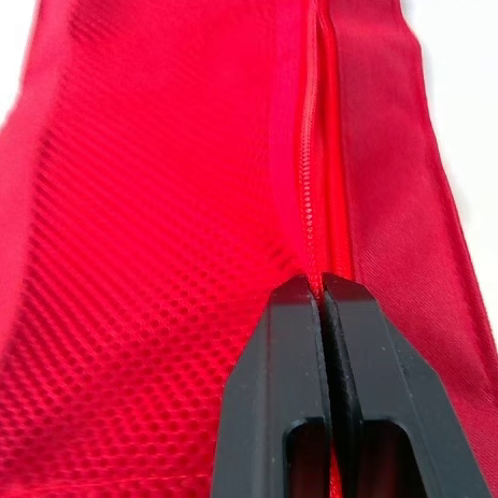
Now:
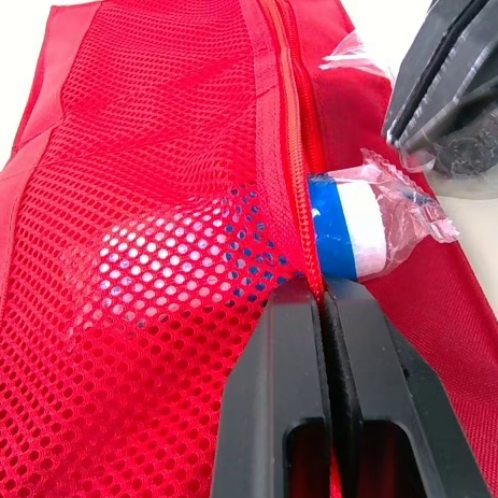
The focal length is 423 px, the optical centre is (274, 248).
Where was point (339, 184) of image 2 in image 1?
moved
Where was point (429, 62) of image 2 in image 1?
out of view
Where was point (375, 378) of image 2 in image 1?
on the gripper
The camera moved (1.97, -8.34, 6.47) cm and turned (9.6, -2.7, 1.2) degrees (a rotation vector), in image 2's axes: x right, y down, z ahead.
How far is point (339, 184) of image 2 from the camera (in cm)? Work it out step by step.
Match in image 1: it moved, so can't triangulate
Depth ≈ 10.7 cm
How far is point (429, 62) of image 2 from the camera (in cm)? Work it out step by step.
Match in image 1: out of view, so can't triangulate
Depth ≈ 10.3 cm
